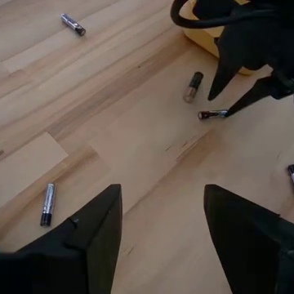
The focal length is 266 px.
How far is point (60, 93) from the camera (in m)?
0.337
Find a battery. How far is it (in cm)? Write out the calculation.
Position in the image: (47, 203)
Edge pixels: (45, 226), (52, 183)
Size in pixels = √((52 - 45)² + (226 - 183)²) = 44 px
Actual size ≈ 4.4 cm
Depth = focal length × actual size / size in pixels = 266 × 4.4 / 44 = 26.6 cm
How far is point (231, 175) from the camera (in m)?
0.326
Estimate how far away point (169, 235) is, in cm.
28.4
